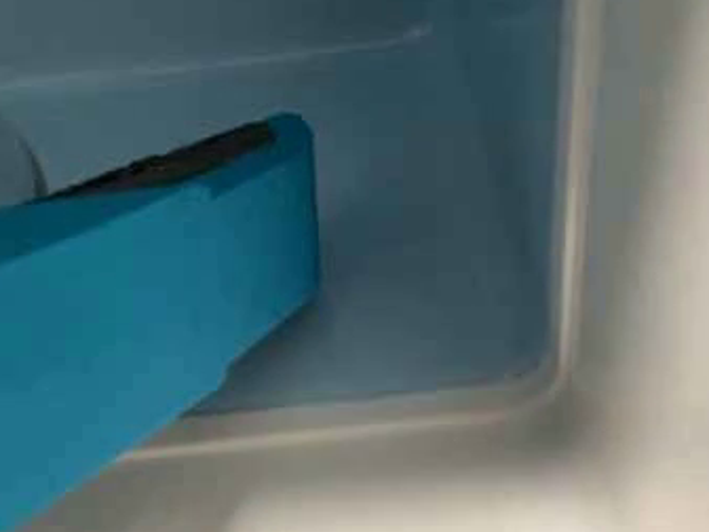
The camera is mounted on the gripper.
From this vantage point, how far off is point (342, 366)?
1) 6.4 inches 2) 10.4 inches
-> 1)
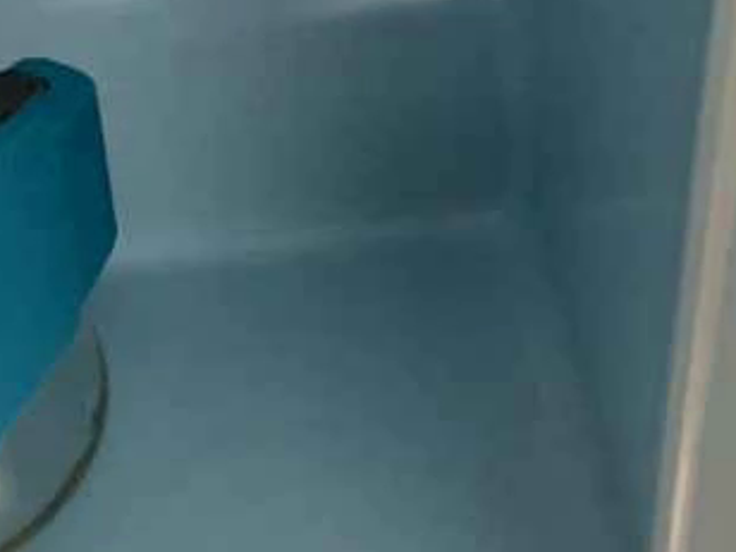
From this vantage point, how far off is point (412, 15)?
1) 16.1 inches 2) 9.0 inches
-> 2)
